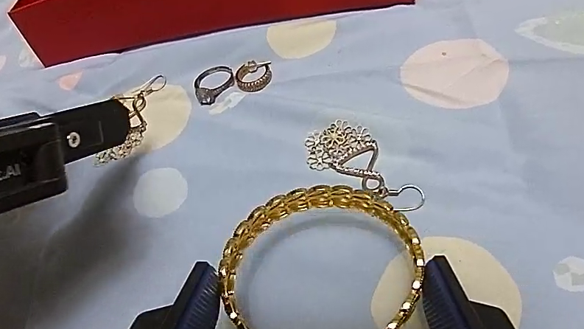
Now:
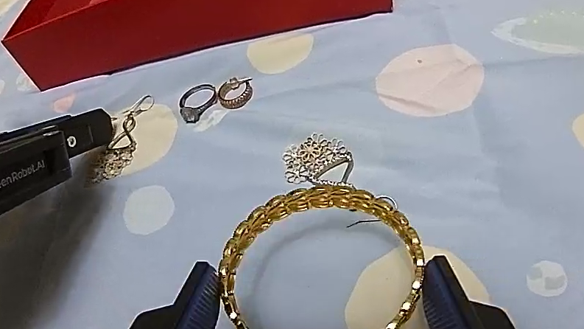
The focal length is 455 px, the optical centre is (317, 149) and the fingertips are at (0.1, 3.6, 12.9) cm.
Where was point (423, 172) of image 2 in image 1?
[450, 164]
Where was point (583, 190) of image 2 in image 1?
out of view
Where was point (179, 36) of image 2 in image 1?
[194, 17]
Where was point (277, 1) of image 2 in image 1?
out of view
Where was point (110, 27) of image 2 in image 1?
[120, 5]
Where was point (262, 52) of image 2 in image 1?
[282, 36]
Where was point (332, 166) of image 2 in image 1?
[357, 154]
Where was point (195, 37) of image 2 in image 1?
[211, 19]
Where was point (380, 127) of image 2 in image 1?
[405, 117]
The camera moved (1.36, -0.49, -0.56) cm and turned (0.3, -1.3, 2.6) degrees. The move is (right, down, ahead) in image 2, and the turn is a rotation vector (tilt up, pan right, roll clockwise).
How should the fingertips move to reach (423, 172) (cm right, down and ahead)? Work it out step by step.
Match in image 1: (450, 164)
Lens distortion: small
With the camera's turn undone = (450, 164) rotated by (-0.3, 1.3, -2.6) degrees = (462, 160)
Parallax in x = 462 - 423 = 39 px
Pixels from centre = 462 - 317 = 145 px
Depth = (focal length * move right - pixels from centre * move ahead) / parallax = (455 * 1.36 - 145 * (-0.56)) / 39 = (618.8 - (-81.2)) / 39 = 700 / 39 = 17.9 cm
Right of the camera ≈ 4.3 cm
Down from the camera ≈ 1.0 cm
From the fingertips = (right, down, depth) - fingertips = (4.3, 1.0, 17.9) - (0.1, 3.6, 12.9) = (4.2, -2.6, 5.0) cm
Between the fingers? no
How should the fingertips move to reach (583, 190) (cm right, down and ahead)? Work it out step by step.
Match in image 1: out of view, so can't triangulate
Depth ≈ 14.7 cm
Right of the camera ≈ 9.9 cm
Down from the camera ≈ 1.5 cm
From the fingertips = (right, down, depth) - fingertips = (9.9, 1.5, 14.7) - (0.1, 3.6, 12.9) = (9.8, -2.1, 1.8) cm
Between the fingers? no
